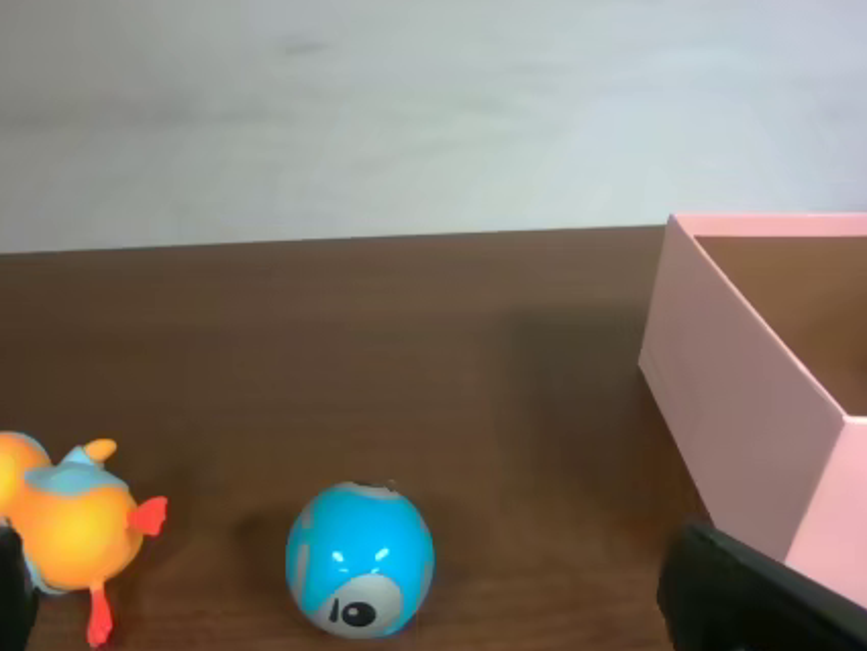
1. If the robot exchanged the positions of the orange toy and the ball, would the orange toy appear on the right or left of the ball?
Right.
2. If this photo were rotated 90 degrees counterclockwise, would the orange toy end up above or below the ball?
Below.
